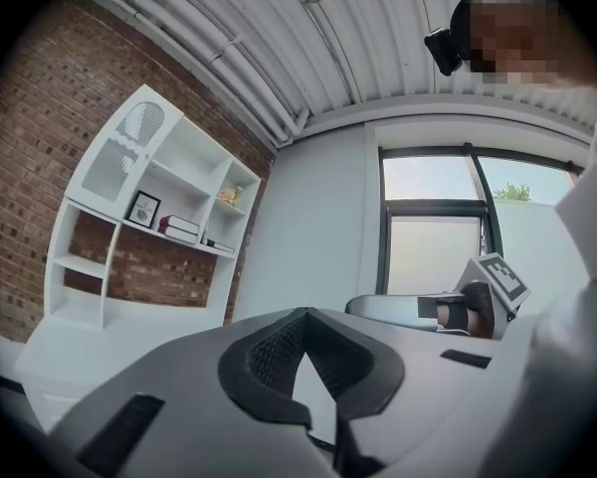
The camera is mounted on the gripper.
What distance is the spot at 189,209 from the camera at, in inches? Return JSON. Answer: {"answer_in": 35.5}
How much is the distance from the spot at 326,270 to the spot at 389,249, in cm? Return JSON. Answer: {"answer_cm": 51.6}
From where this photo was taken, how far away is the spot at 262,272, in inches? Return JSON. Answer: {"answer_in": 50.2}
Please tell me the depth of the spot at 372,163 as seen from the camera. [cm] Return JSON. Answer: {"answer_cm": 105.0}
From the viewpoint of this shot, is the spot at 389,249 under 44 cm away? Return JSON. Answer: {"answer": false}
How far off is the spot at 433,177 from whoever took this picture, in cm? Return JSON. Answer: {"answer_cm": 105.0}
